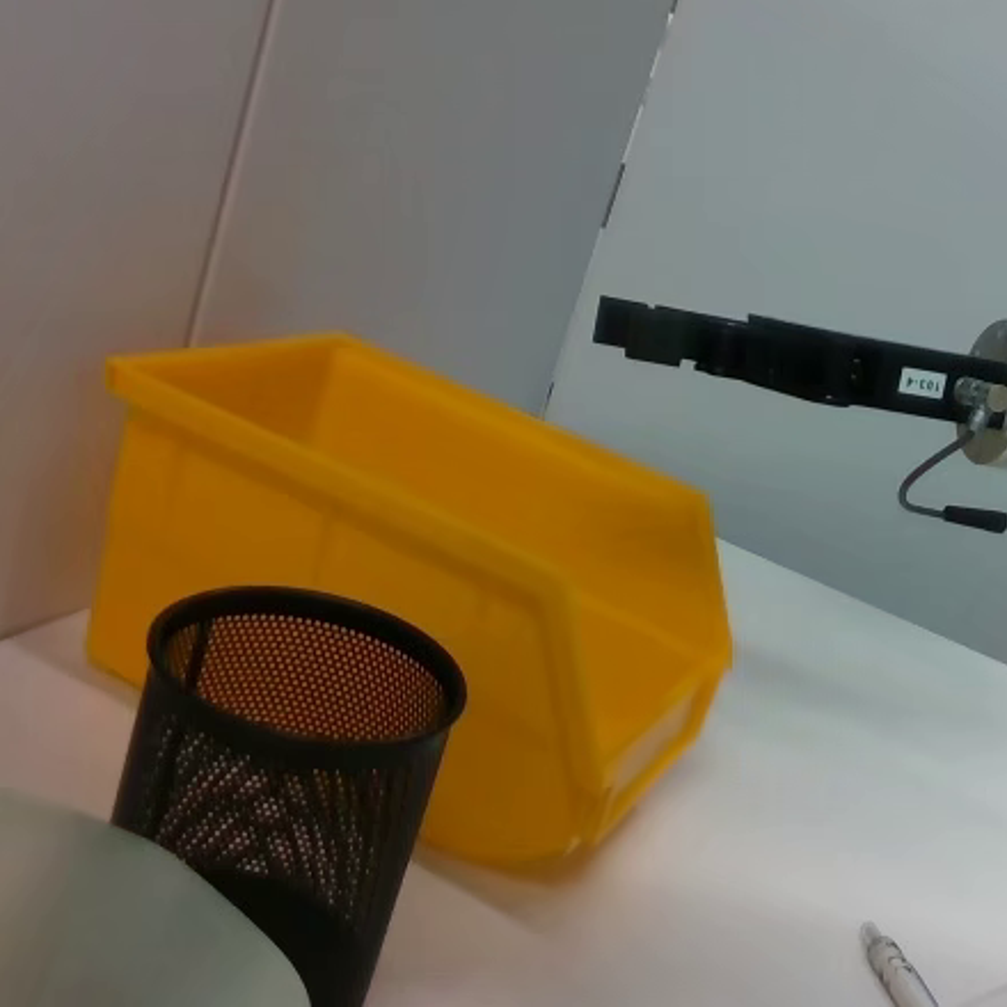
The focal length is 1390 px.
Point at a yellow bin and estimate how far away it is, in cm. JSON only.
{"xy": [433, 573], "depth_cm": 45.9}
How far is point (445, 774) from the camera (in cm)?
47.6
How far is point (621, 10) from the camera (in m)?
0.813
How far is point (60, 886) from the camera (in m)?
0.347
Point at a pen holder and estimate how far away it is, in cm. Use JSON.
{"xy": [305, 767], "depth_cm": 34.0}
